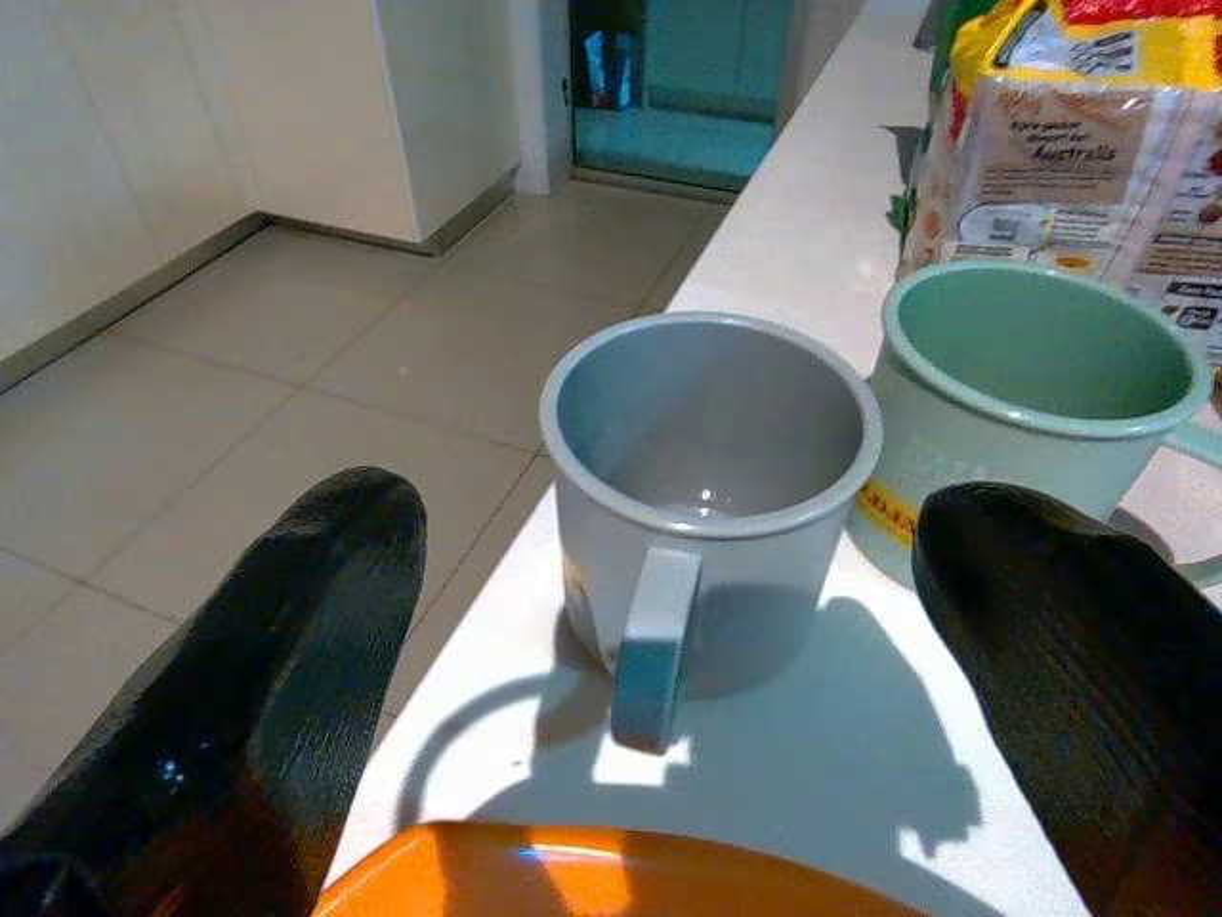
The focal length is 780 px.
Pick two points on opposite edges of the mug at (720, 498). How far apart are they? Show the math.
Actual size ≈ 9.6 cm
Edges: (696, 314), (743, 664)
Size in the image = √((743 - 696)² + (664 - 314)²) = 353 px
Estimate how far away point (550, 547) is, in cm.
25.3
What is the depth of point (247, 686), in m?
0.061
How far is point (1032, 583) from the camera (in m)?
0.078
